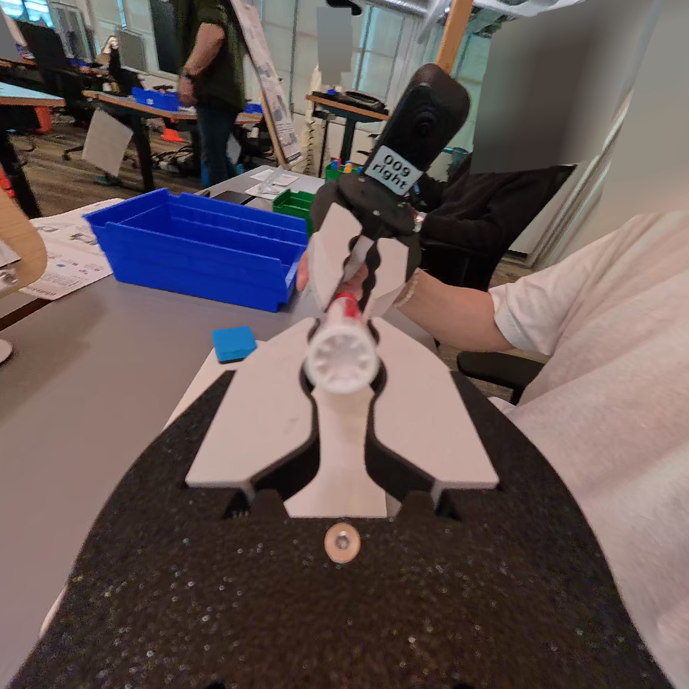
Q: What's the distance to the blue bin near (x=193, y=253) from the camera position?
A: 42.4 centimetres
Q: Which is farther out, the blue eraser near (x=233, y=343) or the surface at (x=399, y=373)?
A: the blue eraser near (x=233, y=343)
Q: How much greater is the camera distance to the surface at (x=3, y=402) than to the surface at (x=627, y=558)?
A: 6.3 centimetres
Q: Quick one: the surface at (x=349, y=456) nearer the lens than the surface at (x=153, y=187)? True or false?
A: true
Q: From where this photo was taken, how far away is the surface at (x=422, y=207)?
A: 124.1 centimetres
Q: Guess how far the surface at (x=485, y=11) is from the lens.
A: 400.6 centimetres
